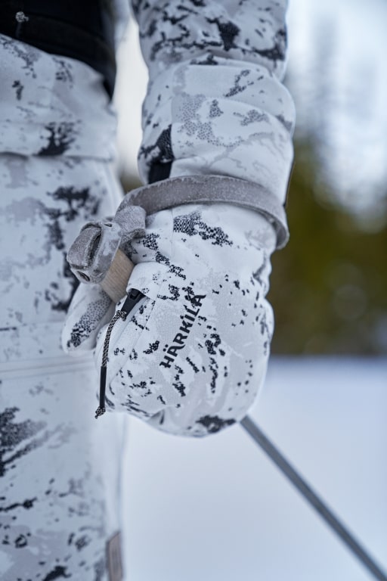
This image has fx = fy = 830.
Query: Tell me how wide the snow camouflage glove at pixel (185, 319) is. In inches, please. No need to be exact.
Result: ~6 in
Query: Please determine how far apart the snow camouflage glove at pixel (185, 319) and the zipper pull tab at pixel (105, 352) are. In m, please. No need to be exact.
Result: ~0.06 m
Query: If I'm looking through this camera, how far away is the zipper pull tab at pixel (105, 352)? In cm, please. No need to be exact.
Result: ~61 cm
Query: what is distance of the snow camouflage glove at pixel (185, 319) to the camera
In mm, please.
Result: ~604 mm
